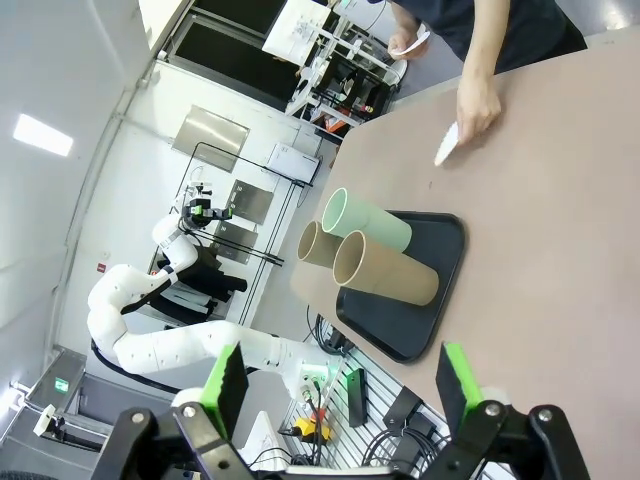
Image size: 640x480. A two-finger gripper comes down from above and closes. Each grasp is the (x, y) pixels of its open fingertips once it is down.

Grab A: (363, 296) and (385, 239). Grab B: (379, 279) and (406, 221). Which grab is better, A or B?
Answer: A

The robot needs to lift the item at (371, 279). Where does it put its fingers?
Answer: [[364, 296], [387, 240]]

